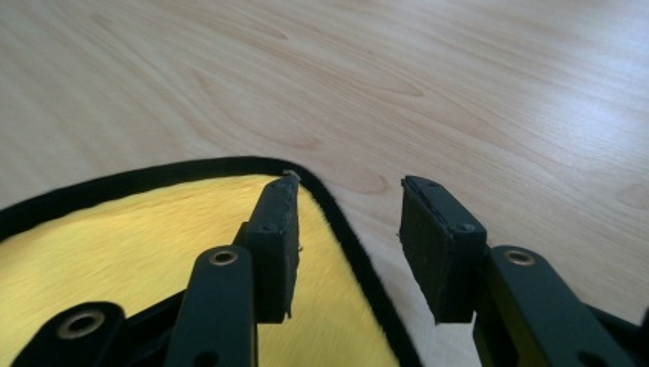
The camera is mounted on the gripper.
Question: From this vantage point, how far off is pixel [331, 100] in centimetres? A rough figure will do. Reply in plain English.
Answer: Relative to the camera, pixel [331, 100] sits at a depth of 19cm.

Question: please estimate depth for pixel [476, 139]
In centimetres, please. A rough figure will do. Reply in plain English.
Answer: Measured from the camera, pixel [476, 139] is 17cm away.

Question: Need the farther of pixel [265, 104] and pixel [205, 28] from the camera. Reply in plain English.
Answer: As for pixel [265, 104] and pixel [205, 28], the farther away is pixel [205, 28].

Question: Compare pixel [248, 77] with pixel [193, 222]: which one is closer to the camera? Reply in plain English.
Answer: Depth-wise, of pixel [248, 77] and pixel [193, 222], the nearer is pixel [193, 222].

